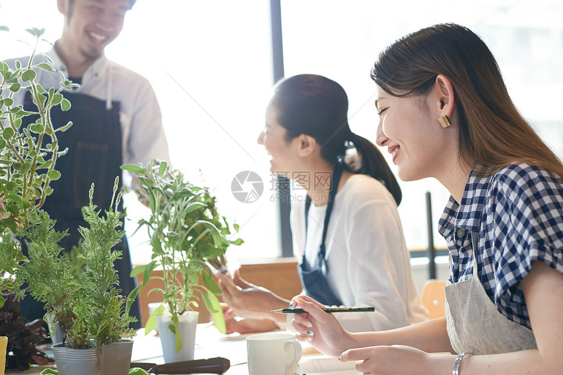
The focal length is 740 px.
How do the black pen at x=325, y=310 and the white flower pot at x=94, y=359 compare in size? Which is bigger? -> The black pen.
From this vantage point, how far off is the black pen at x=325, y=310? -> About 145 cm.
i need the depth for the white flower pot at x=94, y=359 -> About 110 cm.
